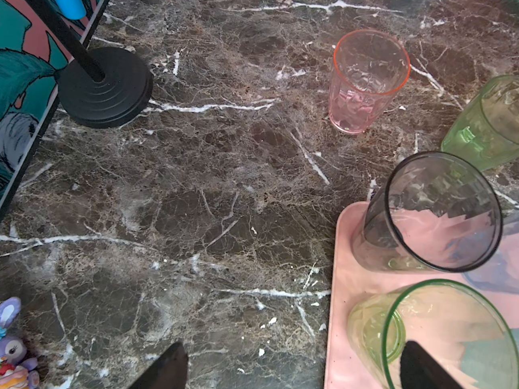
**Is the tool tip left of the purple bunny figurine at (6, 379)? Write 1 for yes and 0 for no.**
0

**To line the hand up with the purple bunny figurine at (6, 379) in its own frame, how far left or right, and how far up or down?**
left: 245 millimetres, down: 147 millimetres

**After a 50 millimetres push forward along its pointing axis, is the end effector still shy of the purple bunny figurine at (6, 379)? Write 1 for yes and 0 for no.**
1

